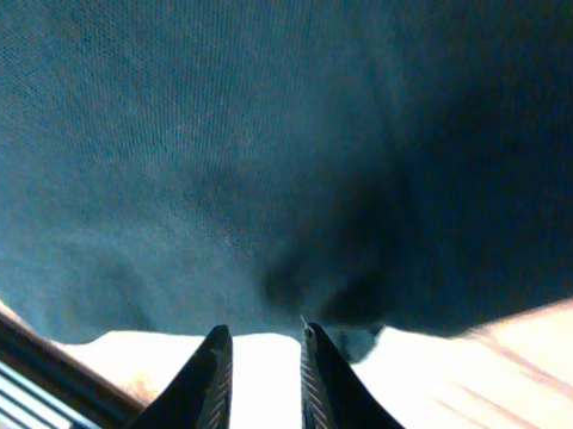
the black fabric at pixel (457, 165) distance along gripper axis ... 36 mm
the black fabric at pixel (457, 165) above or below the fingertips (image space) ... above
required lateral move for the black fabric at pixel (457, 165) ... right
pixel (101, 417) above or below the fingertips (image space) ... below
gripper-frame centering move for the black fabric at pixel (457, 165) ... 55 mm right / 37 mm up
